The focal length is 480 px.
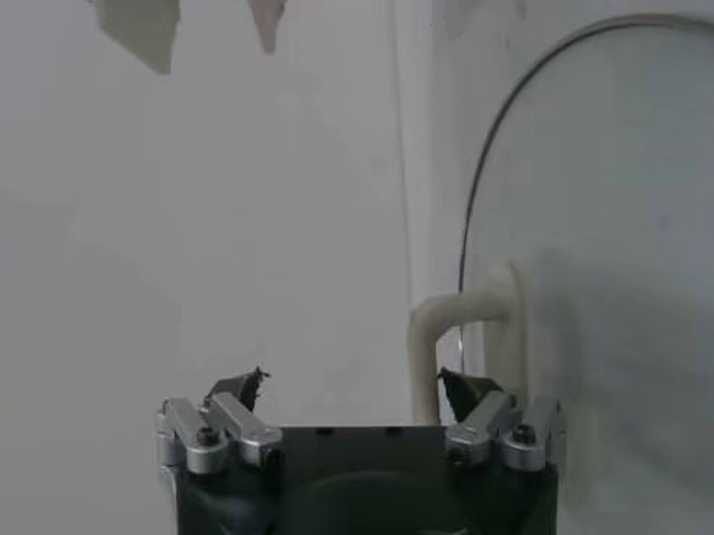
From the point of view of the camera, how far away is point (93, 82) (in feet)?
1.670

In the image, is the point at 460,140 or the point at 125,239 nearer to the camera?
the point at 460,140

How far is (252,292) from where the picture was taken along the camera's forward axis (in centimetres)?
53.3

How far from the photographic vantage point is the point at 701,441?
0.514ft

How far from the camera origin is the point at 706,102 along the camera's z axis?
0.459 ft

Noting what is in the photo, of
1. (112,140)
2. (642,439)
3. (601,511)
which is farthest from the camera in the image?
(112,140)

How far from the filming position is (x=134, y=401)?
1.711ft

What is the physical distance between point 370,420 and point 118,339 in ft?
0.982

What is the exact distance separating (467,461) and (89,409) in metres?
0.506

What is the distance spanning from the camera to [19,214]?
19.84 inches

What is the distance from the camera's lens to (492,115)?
0.942 ft

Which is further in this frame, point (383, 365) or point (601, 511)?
point (383, 365)

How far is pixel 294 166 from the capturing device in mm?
535

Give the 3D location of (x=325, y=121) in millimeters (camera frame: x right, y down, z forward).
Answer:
(-37, -164, 538)

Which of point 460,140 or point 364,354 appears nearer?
point 460,140

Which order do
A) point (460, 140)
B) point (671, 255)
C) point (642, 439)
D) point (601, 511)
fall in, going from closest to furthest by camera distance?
point (671, 255), point (642, 439), point (601, 511), point (460, 140)

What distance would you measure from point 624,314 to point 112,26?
10.11 inches

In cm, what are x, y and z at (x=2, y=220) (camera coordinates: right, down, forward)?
(-39.4, -5.2, 50.2)

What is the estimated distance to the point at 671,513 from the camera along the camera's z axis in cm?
17.3

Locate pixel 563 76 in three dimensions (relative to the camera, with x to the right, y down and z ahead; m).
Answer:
(0.087, -0.081, 0.207)

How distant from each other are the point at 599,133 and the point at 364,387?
16.40 inches

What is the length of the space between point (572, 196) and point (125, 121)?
48.2cm

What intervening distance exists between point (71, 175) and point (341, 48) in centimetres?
33.2
